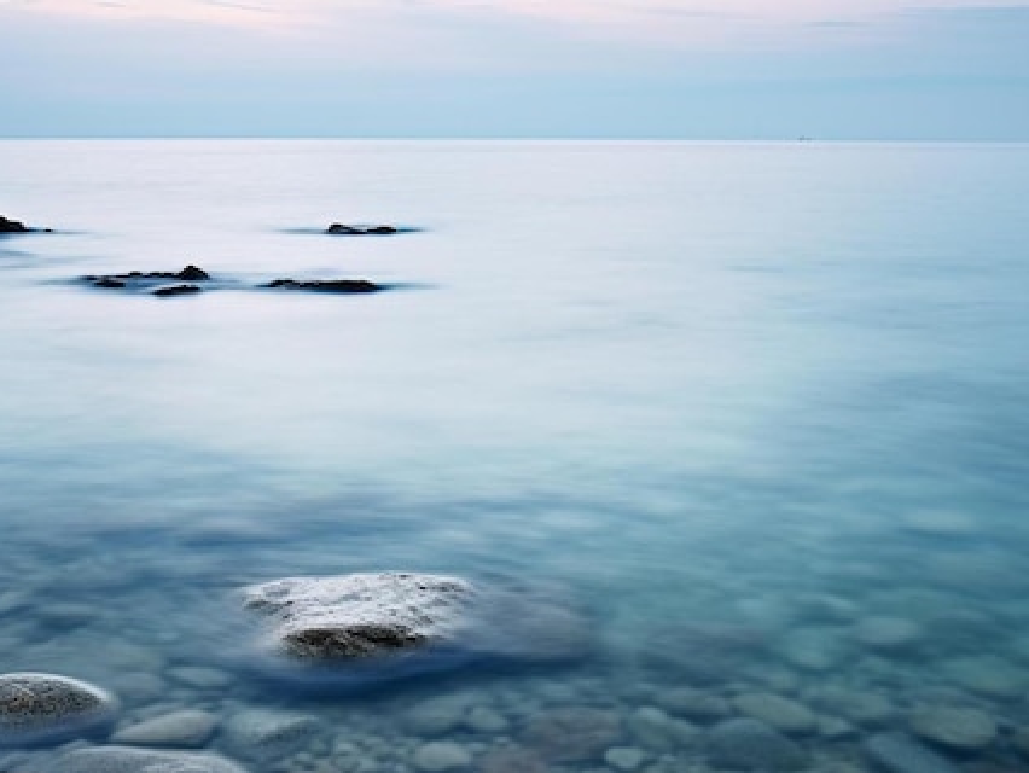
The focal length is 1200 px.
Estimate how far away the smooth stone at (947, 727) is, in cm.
449.2
